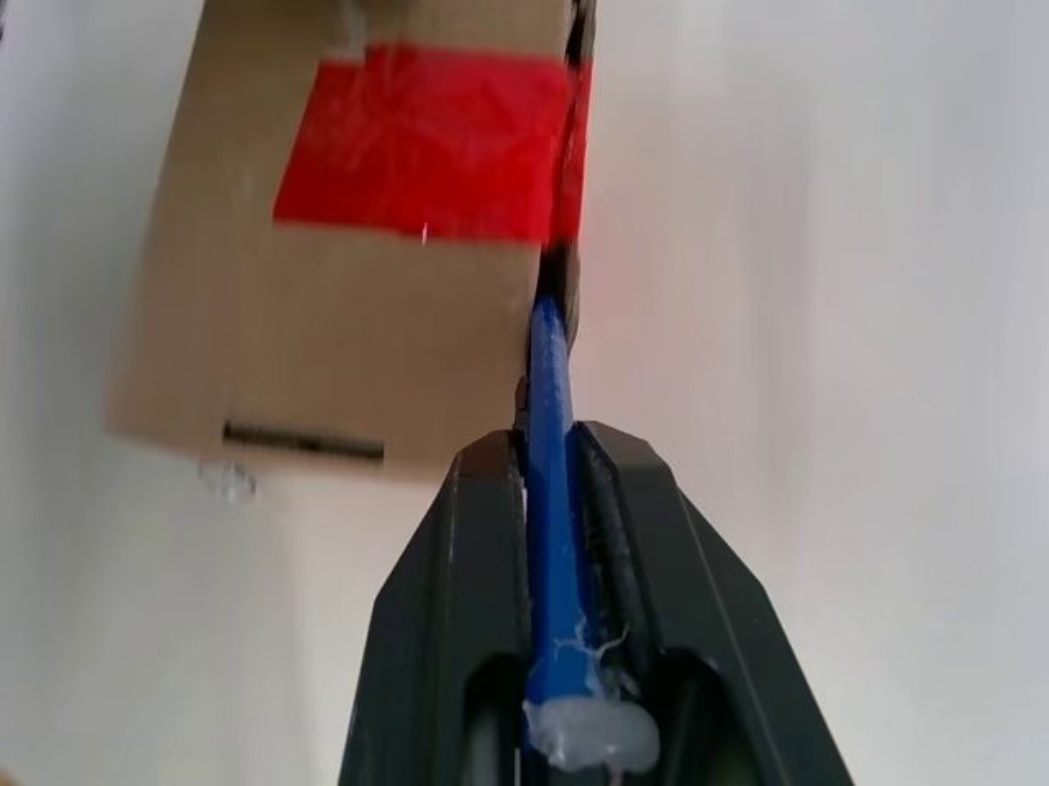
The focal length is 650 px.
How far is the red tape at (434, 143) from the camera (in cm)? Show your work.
True size ≈ 6.0 cm
Endpoints: (299, 132), (583, 156)
Size in the image = √((583 - 299)² + (156 - 132)²) = 285 px
Depth = focal length · true size / size in the image = 650 · 6.0 / 285 = 13.7 cm
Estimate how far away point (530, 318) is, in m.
0.122
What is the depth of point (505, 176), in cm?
13.0
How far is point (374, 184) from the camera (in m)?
0.130
